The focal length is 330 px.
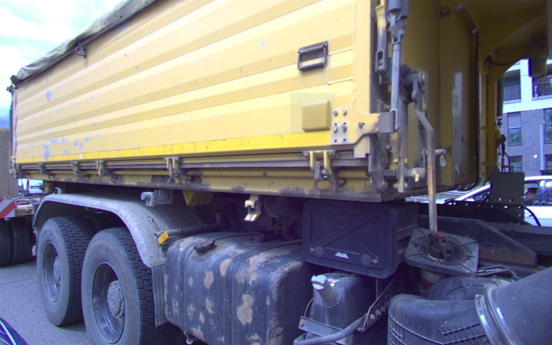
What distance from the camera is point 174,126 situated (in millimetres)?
1928

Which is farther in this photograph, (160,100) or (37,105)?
(37,105)

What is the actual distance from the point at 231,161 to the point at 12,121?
3961 mm

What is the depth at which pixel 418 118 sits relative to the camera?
1.28 metres

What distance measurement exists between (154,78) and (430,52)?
1238 mm

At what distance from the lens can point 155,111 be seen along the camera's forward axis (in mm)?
1616

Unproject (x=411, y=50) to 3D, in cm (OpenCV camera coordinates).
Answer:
(53, -47, 131)

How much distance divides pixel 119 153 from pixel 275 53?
1481mm

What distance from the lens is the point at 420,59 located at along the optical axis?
129 cm

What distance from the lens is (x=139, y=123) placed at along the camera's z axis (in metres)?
1.73

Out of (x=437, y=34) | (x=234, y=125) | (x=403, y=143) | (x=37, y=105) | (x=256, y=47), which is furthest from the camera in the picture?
(x=37, y=105)

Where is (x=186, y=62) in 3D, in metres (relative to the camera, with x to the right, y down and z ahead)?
(-0.42, -0.51, 1.55)

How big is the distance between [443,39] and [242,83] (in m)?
1.00

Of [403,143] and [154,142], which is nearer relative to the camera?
[403,143]

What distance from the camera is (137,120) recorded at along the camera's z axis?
172 cm

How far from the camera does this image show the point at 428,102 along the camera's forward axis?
1.27 m

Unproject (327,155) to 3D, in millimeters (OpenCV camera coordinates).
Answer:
(203, -67, 1304)

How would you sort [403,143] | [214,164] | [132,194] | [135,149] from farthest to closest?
[132,194]
[135,149]
[214,164]
[403,143]

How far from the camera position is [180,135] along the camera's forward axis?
1.91 meters

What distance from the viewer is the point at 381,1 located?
40.3 inches

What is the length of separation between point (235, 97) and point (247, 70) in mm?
162

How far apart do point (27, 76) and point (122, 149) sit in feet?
8.11

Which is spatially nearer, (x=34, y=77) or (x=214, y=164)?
(x=214, y=164)
